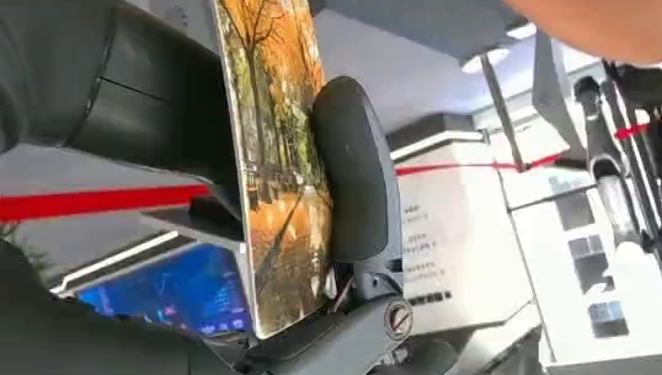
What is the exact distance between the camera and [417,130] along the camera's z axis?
18.485ft

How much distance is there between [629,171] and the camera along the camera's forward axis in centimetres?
166.4

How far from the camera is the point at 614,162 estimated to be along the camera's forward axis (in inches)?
66.77

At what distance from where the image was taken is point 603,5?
1.801ft

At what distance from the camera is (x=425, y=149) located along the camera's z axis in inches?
220.91

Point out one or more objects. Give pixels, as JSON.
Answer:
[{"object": "card", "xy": [272, 138]}]
